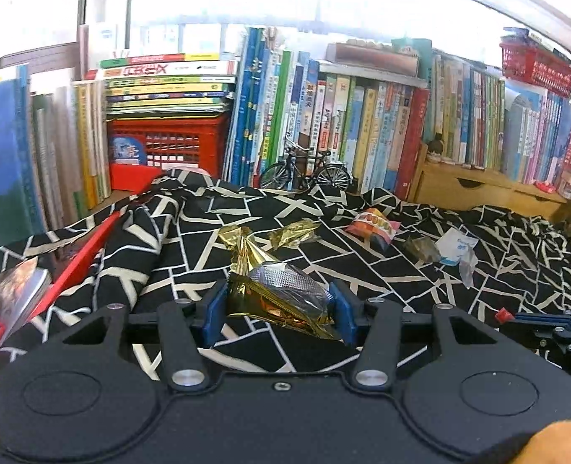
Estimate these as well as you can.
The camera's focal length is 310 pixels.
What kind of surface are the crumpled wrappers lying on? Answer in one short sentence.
They are lying on a black cloth with a pattern of white lines.
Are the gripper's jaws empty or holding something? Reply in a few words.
Holding a shiny gold wrapper
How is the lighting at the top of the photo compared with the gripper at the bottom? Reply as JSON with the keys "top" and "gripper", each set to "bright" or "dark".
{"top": "bright", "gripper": "dark"}
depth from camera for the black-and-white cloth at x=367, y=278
15.5 inches
